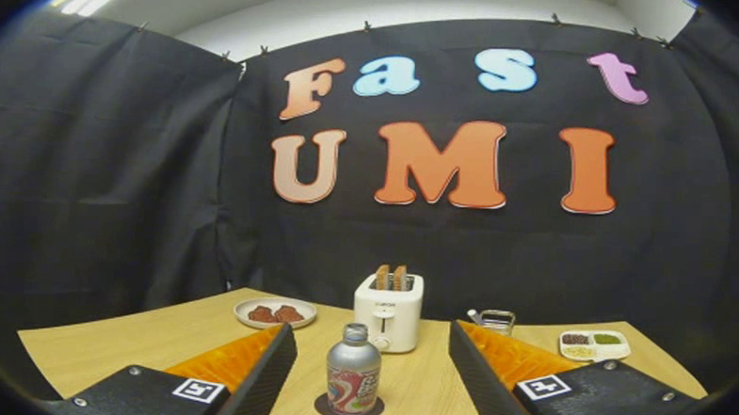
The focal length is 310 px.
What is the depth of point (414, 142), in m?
0.86
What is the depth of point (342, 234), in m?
0.96
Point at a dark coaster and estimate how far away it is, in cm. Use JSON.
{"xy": [319, 403], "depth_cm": 40.4}
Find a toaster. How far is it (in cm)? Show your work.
Location: (386, 306)
Edge pixels: (353, 312), (421, 312)
Size in pixels = 421 − 353 = 68 px
Real size ≈ 13.1 cm
Depth = focal length × real size / size in pixels = 310 × 13.1 / 68 = 59.7 cm
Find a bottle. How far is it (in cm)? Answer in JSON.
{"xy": [352, 360], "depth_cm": 34.2}
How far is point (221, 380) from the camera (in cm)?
8.5
